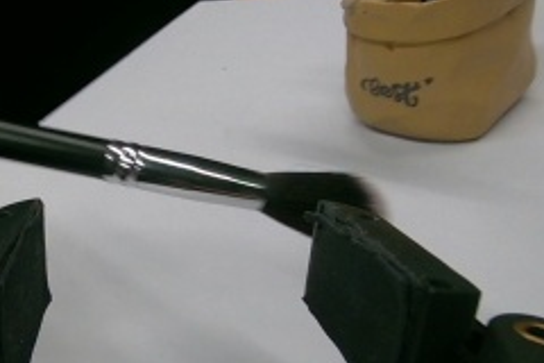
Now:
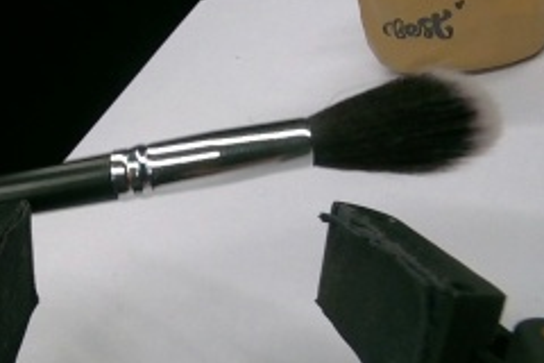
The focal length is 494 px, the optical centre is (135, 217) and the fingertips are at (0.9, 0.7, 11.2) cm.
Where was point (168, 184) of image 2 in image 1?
[149, 183]
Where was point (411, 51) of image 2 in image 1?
[380, 108]
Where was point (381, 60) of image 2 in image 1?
[353, 108]
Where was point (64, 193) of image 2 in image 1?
[58, 157]
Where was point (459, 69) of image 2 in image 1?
[414, 135]
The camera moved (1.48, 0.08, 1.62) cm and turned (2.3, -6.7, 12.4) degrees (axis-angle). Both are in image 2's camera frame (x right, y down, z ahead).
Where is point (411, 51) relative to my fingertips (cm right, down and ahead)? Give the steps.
Match in image 1: (380, 108)
Lens distortion: small, but there's too little parallax to triangulate reliably
Estimated depth: about 22.9 cm
Right of the camera = (x - centre x) * depth / focal length = (411 - 135) * 22.9 / 494 = 12.8 cm
Down from the camera = (y - centre y) * depth / focal length = (51 - 217) * 22.9 / 494 = -7.7 cm
Offset = (right, down, depth) - fingertips = (12.8, -7.7, 22.9) - (0.9, 0.7, 11.2) = (11.9, -8.4, 11.7) cm
Between the fingers? no
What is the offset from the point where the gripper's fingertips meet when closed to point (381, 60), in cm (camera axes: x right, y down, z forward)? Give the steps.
Match in image 1: (353, 108)
Lens distortion: small, but there's too little parallax to triangulate reliably
Estimated depth: about 25.4 cm
Right of the camera: about 12.8 cm
Down from the camera: about -8.1 cm
Offset = (right, down, depth) - fingertips = (12.8, -8.1, 25.4) - (0.9, 0.7, 11.2) = (11.9, -8.8, 14.2) cm
Between the fingers? no
